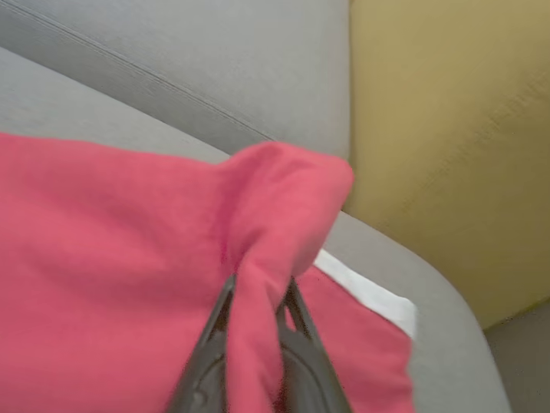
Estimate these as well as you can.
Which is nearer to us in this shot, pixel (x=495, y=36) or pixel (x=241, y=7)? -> Between pixel (x=495, y=36) and pixel (x=241, y=7), the one that comes first in depth is pixel (x=495, y=36).
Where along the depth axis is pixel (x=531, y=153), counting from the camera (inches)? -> As far as I can tell, pixel (x=531, y=153) is 16.0 inches from the camera.
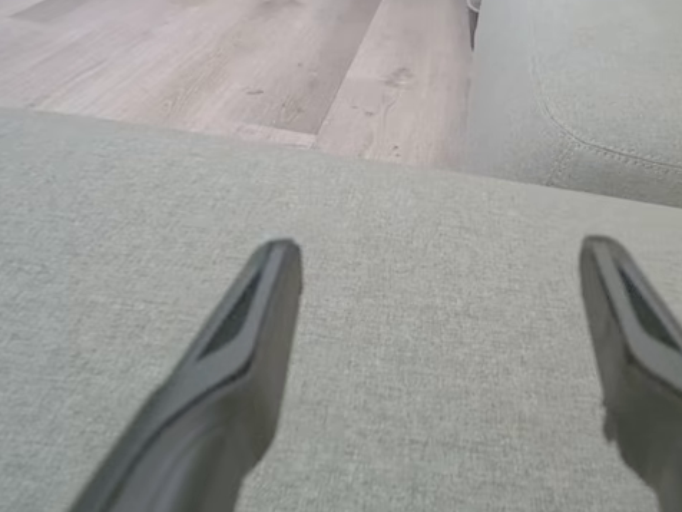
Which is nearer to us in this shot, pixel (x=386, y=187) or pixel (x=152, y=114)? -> Between pixel (x=386, y=187) and pixel (x=152, y=114), the one that comes first in depth is pixel (x=386, y=187).
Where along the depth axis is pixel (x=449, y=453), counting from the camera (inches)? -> As far as I can tell, pixel (x=449, y=453) is 8.0 inches from the camera.
